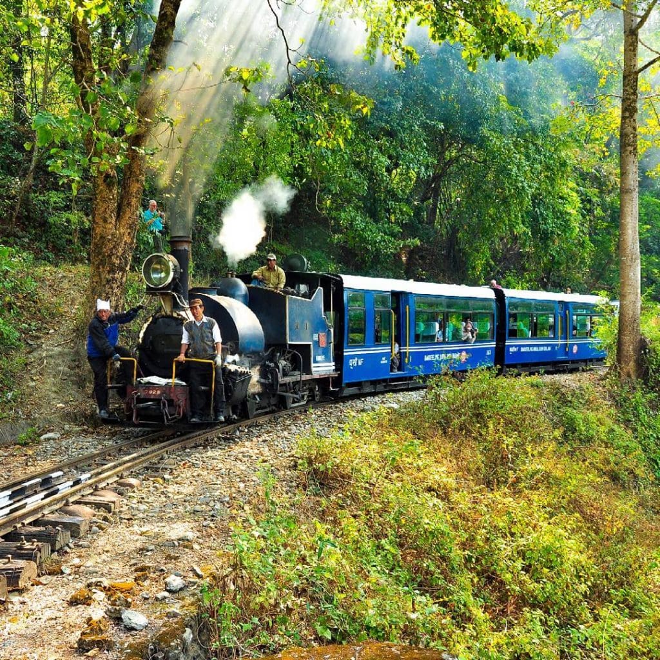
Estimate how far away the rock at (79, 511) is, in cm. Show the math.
Edges: (61, 507), (95, 515)
Actual span ≈ 28.9 cm
Span in pixels = sqrt((95 - 61)^2 + (515 - 507)^2) = 35 px
Focal length ≈ 630 px
Depth = focal length * actual span / span in pixels = 630 * 28.9 / 35 = 520.2 cm
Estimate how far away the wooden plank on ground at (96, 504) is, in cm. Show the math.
Edges: (78, 499), (117, 508)
Actual span ≈ 35.9 cm
Span in pixels = sqrt((117 - 78)^2 + (508 - 499)^2) = 40 px
Depth = focal length * actual span / span in pixels = 630 * 35.9 / 40 = 565.4 cm
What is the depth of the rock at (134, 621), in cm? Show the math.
Edges: (121, 619), (148, 620)
Actual span ≈ 15.7 cm
Span in pixels = sqrt((148 - 121)^2 + (620 - 619)^2) = 27 px
Depth = focal length * actual span / span in pixels = 630 * 15.7 / 27 = 366.3 cm
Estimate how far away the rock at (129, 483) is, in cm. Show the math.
Edges: (115, 482), (141, 484)
Actual span ≈ 26.2 cm
Span in pixels = sqrt((141 - 115)^2 + (484 - 482)^2) = 26 px
Depth = focal length * actual span / span in pixels = 630 * 26.2 / 26 = 634.8 cm
